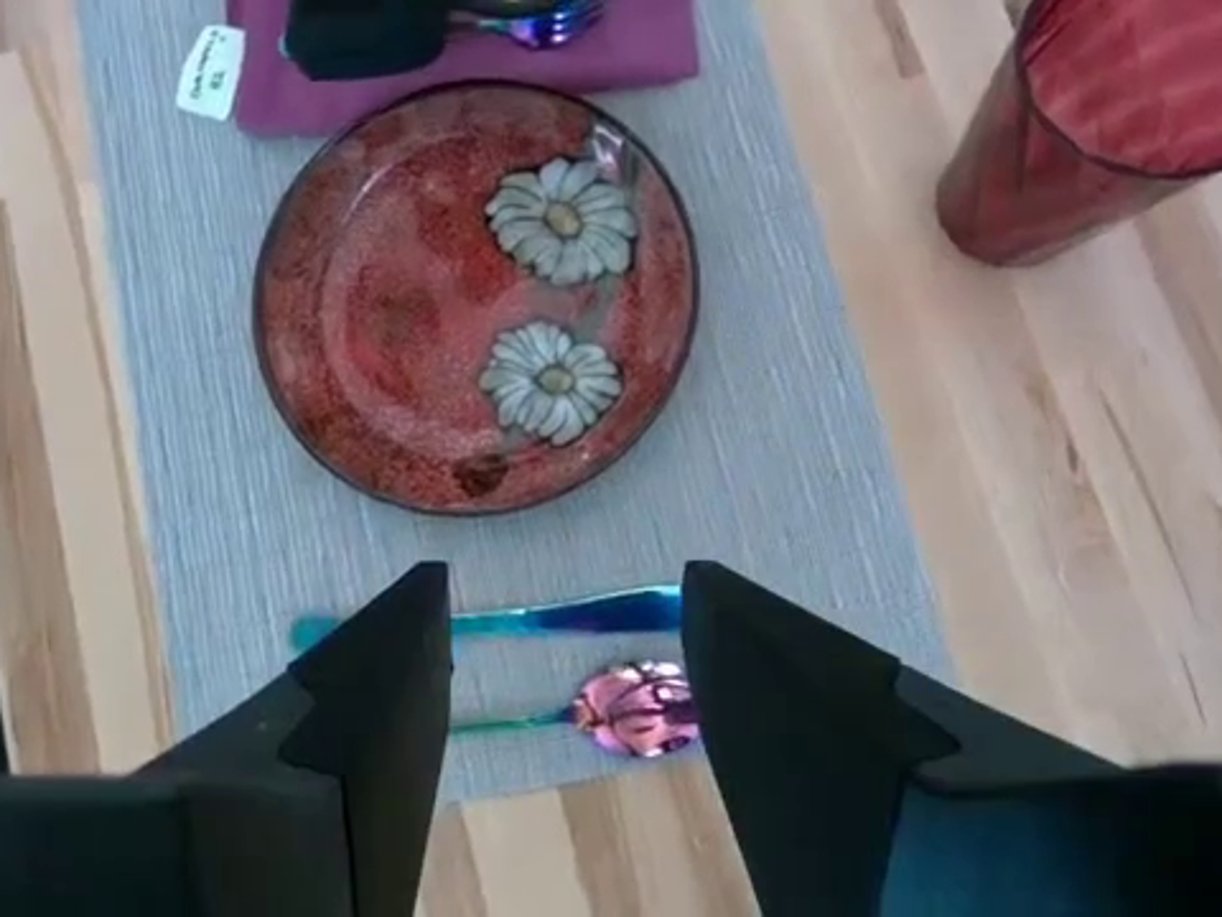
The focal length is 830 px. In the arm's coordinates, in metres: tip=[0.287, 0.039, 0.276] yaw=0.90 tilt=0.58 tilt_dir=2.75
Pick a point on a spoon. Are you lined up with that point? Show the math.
Spoon: pixel (630, 709)
Spot straight below the gripper: (622, 617)
Error right in the image ≈ 0.002 m
Error up in the image ≈ -0.040 m
Image right, in the arm's axes = (cos(yaw), sin(yaw)) = (cos(0.90), sin(0.90)) = (0.622, 0.783)
Image up, in the arm's axes = (-sin(yaw), cos(yaw)) = (-0.783, 0.622)
Move = error right × image right + error up × image up = 0.002 × (0.622, 0.783) + (-0.040) × (-0.783, 0.622) = (0.033, -0.023) m
Target = tip + move = (0.287, 0.039) + (0.033, -0.023) = (0.320, 0.016) m
Distance to move = √(0.033² + (-0.023)²) = 0.040 m
Lined up (within 0.02 m)? 0.040 ≥ 0.02, so no
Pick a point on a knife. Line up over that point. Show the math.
Knife: pixel (553, 615)
Spot straight below the gripper: (622, 617)
Error right in the image ≈ -0.031 m
Error up in the image ≈ 0.001 m
Image right, in the arm's axes = (cos(yaw), sin(yaw)) = (cos(0.90), sin(0.90)) = (0.622, 0.783)
Image up, in the arm's axes = (-sin(yaw), cos(yaw)) = (-0.783, 0.622)
Move = error right × image right + error up × image up = -0.031 × (0.622, 0.783) + 0.001 × (-0.783, 0.622) = (-0.020, -0.024) m
Target = tip + move = (0.287, 0.039) + (-0.020, -0.024) = (0.267, 0.015) m
Distance to move = √((-0.020)² + (-0.024)²) = 0.031 m
Lined up already (within 0.02 m)? 0.031 ≥ 0.02, so no
